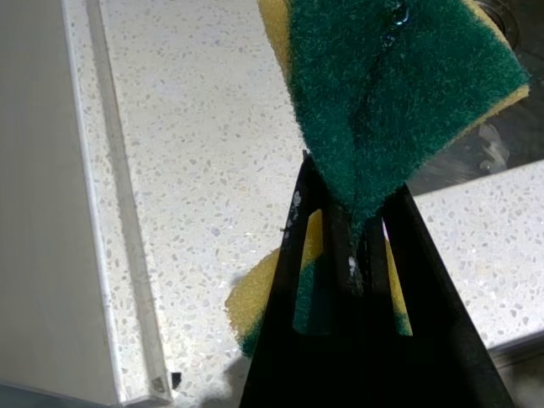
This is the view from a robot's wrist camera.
- From this vantage point, how far off is the surface at <176, 137>? Round it.
- 14 in.
- What's the as-the-crow-flies distance from the surface at <129, 91> to the surface at <231, 192>? Round it.
- 4 in.
- How much deeper does the surface at <129, 91> sit in the image than the surface at <155, 331>? Round it.
- 3 in.
- Range to the surface at <483, 192>? Round it.
- 13 in.
